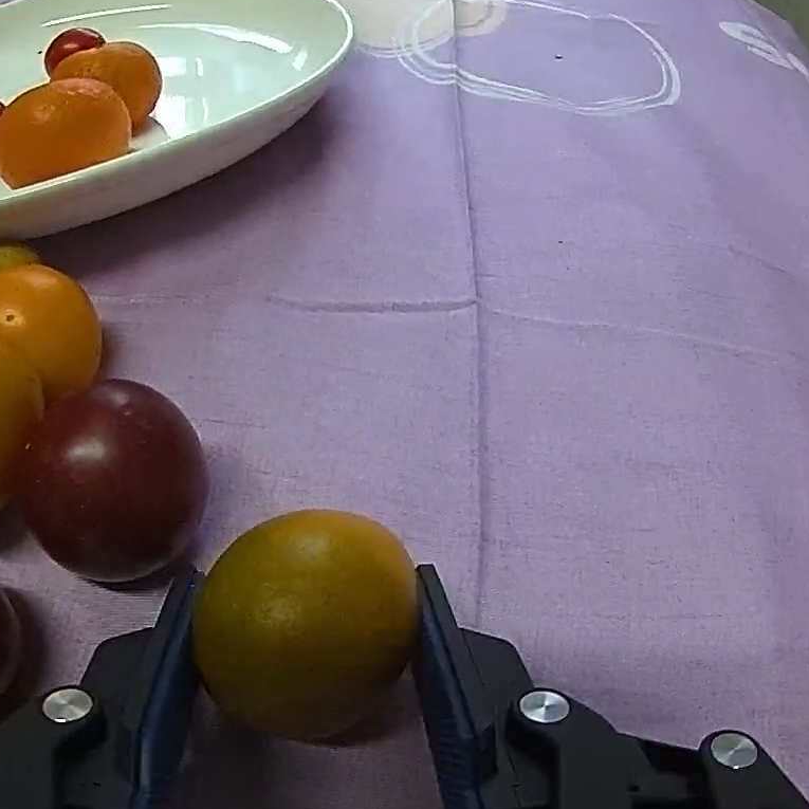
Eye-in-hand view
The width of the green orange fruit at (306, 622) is 3.5 cm.
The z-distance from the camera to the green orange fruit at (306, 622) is 9.2 cm.
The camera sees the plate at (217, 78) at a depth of 25.8 cm.
